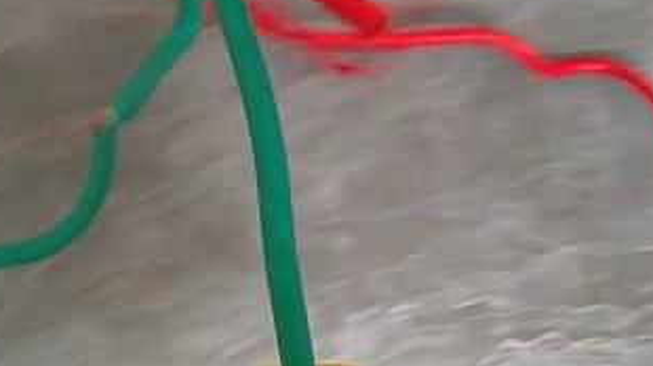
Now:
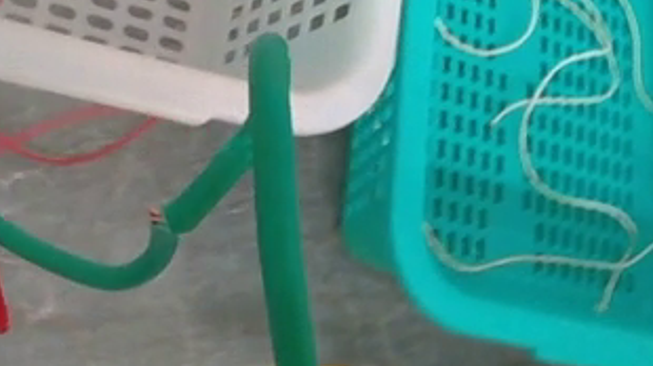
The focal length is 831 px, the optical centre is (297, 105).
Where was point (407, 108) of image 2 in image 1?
out of view
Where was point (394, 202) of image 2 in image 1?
out of view
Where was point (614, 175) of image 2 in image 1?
out of view
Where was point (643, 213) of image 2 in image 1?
out of view
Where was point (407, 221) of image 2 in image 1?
out of view
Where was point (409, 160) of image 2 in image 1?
out of view
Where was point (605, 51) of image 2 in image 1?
out of view
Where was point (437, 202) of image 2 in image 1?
out of view
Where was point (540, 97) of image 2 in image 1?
out of view
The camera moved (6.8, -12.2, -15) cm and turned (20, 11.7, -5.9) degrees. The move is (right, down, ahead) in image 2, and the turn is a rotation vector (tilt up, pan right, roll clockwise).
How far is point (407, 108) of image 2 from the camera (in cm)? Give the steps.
Same point in image 1: out of view, so can't triangulate
Depth: about 28.0 cm
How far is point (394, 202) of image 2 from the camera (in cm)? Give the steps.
Same point in image 1: out of view, so can't triangulate
Depth: about 26.8 cm
